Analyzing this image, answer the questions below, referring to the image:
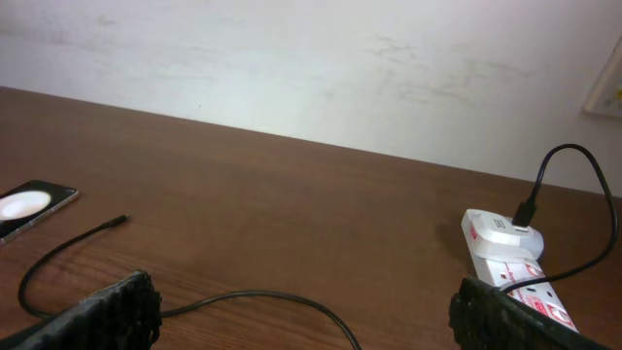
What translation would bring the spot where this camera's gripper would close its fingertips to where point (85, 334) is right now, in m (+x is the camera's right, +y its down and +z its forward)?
(-0.047, -0.001, -0.029)

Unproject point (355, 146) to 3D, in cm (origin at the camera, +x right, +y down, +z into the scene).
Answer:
(9.4, -5.5, 62.8)

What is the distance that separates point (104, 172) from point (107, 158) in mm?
44

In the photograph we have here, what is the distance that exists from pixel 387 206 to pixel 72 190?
0.424m

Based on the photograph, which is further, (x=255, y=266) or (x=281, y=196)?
(x=281, y=196)

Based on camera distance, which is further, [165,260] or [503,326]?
[165,260]

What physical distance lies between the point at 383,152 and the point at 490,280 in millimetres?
340

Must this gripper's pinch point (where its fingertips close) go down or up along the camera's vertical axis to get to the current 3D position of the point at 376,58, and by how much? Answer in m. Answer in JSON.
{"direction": "up", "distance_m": 0.236}

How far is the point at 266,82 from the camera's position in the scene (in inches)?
23.75

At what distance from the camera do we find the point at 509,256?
331mm

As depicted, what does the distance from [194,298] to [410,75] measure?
0.481 meters

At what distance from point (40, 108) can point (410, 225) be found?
0.748 metres

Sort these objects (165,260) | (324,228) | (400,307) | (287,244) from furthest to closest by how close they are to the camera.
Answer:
1. (324,228)
2. (287,244)
3. (165,260)
4. (400,307)

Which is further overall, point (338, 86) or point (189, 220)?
point (338, 86)

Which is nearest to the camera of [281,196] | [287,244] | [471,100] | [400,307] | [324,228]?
[400,307]

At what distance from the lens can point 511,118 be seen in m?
0.550

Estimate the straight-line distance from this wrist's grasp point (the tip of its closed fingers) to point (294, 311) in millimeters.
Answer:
214

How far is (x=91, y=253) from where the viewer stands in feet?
1.058

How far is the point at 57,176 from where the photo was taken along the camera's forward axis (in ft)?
1.430

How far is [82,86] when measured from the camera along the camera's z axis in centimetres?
68.4

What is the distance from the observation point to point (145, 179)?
45.5 cm

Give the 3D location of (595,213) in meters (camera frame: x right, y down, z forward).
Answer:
(0.466, 0.064, 0.507)

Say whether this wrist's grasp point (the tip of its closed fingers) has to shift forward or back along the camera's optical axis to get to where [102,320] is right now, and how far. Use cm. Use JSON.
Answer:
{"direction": "back", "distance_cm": 2.4}

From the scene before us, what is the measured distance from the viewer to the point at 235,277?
316mm

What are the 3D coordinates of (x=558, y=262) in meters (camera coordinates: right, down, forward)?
(0.313, 0.110, 0.391)

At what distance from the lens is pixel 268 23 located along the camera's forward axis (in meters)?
0.556

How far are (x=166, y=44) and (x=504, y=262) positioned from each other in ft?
2.148
